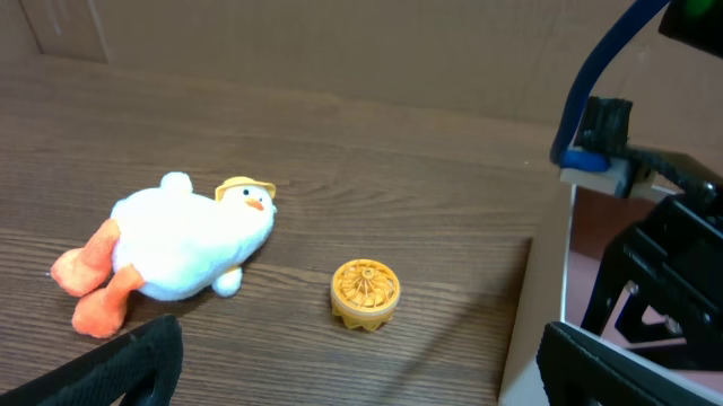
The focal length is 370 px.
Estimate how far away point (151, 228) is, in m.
0.233
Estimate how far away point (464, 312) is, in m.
0.293
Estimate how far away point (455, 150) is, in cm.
50.2
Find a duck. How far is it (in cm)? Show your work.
Position in the image: (176, 238)
Edge pixels: (148, 188), (185, 298)
Size in the image = √((185 - 148)² + (298 - 188)²) = 116 px
Real size ≈ 8.0 cm
Depth = focal length · real size / size in the image = 370 · 8.0 / 116 = 25.5 cm
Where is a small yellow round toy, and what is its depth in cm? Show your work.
Position in the image: (365, 282)
Edge pixels: (366, 259), (366, 329)
Size in the image = 329 - 259 = 70 px
Real size ≈ 5.4 cm
Depth = focal length · real size / size in the image = 370 · 5.4 / 70 = 28.5 cm
